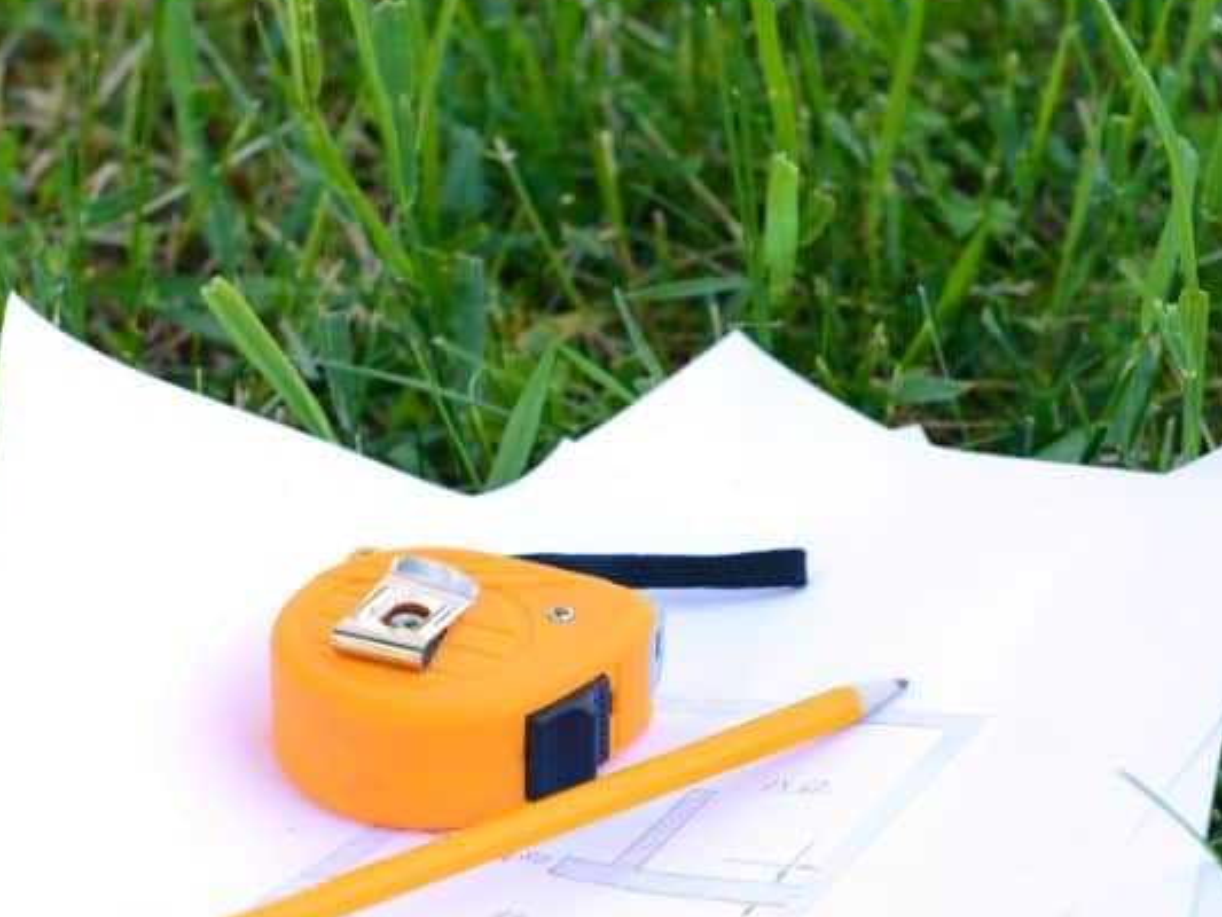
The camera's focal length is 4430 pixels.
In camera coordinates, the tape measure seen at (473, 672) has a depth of 85.1 cm.
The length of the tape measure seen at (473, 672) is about 10.8 cm.
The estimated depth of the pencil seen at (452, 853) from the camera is 83.1 cm.
